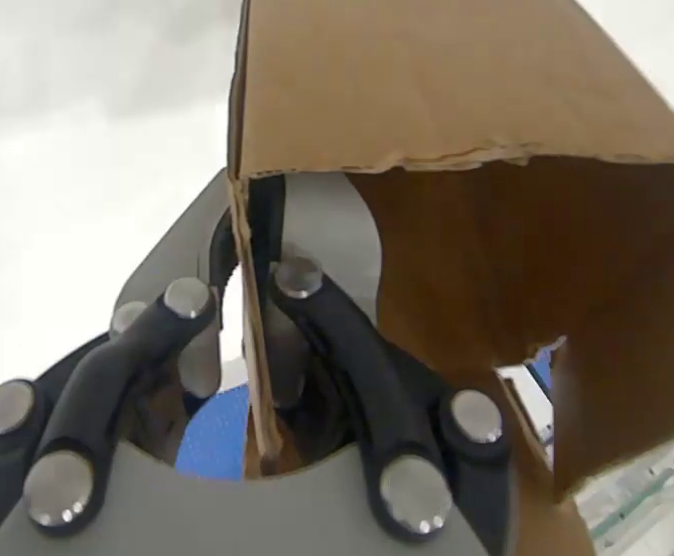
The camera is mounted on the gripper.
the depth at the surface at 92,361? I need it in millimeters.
72 millimeters
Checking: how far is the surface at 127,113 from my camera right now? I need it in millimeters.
176 millimeters
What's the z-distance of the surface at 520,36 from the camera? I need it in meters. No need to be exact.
0.10 meters
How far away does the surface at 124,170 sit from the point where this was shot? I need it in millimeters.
207 millimeters
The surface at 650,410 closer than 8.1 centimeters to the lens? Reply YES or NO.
NO
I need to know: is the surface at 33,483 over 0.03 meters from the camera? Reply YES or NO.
YES
